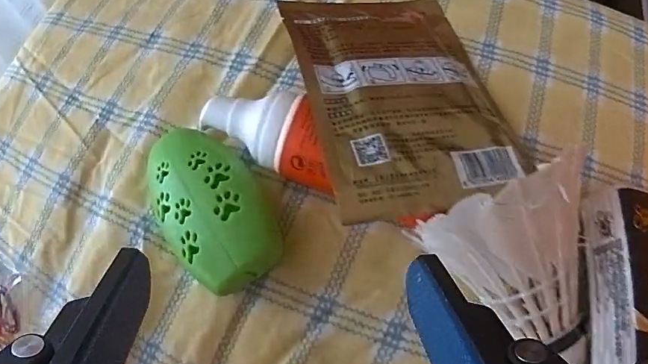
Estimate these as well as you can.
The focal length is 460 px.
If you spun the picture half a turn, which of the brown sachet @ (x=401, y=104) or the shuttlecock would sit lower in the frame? The brown sachet.
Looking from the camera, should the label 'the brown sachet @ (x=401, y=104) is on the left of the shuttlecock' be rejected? No.
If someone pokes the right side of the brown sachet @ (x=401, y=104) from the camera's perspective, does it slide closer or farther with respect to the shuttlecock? Farther.
